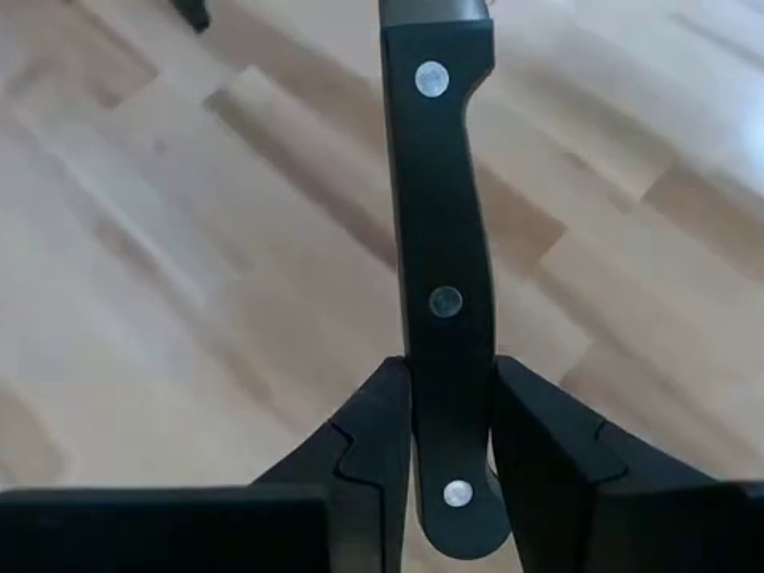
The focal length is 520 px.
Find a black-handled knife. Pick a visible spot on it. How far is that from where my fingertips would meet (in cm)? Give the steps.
Where the fingertips would meet: pixel (457, 374), depth ≈ 10.9 cm
Black-handled knife: pixel (436, 31), depth ≈ 8.9 cm
Forward = object depth - fingertip depth = 8.9 - 10.9 = -2.0 cm
Right of the fingertips ≈ -0.6 cm
Down from the fingertips ≈ -6.3 cm
Total distance = √(forward² + right² + down²) = √((-2.0)² + (-0.6)² + (-6.3)²) = 6.6 cm
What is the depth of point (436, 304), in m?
0.097
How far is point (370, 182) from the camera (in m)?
0.308
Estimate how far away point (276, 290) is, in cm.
28.3
